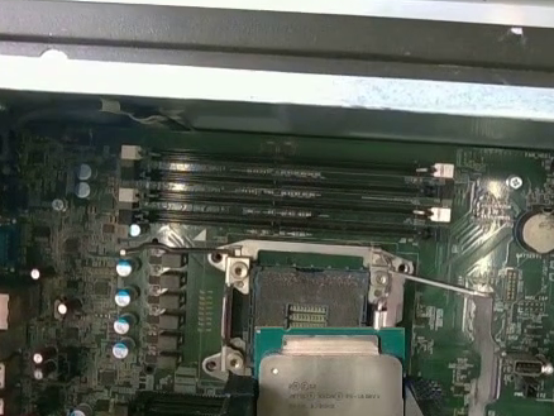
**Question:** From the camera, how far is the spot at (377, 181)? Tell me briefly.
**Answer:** Roughly 249 mm.

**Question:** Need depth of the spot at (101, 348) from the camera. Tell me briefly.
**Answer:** About 263 mm.

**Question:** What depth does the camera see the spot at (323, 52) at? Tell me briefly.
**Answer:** Its depth is about 101 mm.

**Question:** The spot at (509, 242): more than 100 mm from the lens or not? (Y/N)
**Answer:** Y

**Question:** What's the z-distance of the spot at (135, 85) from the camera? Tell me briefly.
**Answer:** The camera is 104 mm from the spot at (135, 85).

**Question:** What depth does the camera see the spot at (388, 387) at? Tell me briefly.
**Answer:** Its depth is about 148 mm.

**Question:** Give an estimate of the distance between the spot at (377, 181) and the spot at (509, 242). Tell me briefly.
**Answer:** Estimated: 74 mm.

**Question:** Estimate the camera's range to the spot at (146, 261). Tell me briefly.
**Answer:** It's roughly 260 mm from the lens.

